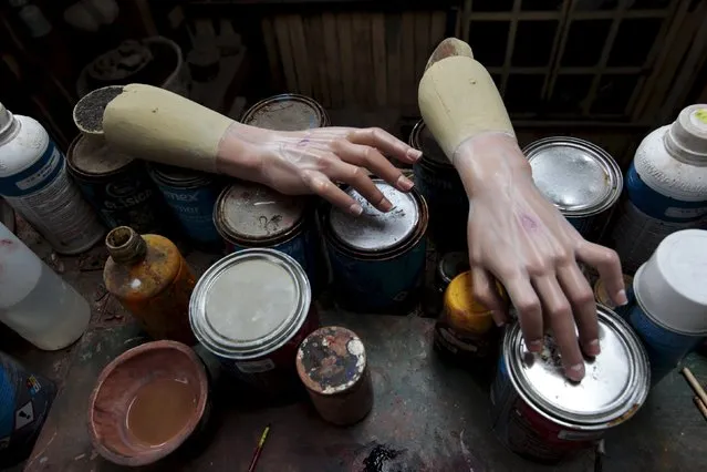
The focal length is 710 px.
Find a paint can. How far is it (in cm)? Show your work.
Location: (562, 401)
Endpoints: (492, 426), (647, 358)
Apparent span = √((647 − 492)² + (426 − 358)²) = 169 px
True span ≈ 12.4 cm
Distance from the camera = focal length × true span / apparent span = 710 × 12.4 / 169 = 52.1 cm
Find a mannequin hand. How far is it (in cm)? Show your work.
Location: (531, 253)
Endpoints: (469, 140), (582, 377)
Apparent span = √((582 − 469)² + (377 − 140)²) = 263 px
True span ≈ 19.1 cm
Distance from the camera = focal length × true span / apparent span = 710 × 19.1 / 263 = 51.6 cm
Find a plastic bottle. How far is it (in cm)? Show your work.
Location: (151, 283)
Endpoints: (117, 227), (189, 345)
Apparent span = √((189 − 117)² + (345 − 227)²) = 138 px
True span ≈ 12.0 cm
Distance from the camera = focal length × true span / apparent span = 710 × 12.0 / 138 = 61.7 cm
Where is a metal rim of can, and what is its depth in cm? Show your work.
Location: (567, 417)
Endpoints: (508, 377), (650, 380)
Apparent span = √((650 − 508)² + (380 − 377)²) = 142 px
True span ≈ 10.2 cm
Distance from the camera = focal length × true span / apparent span = 710 × 10.2 / 142 = 51.0 cm
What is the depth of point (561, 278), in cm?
50.4
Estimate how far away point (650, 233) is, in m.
0.627
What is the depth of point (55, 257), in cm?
79.9
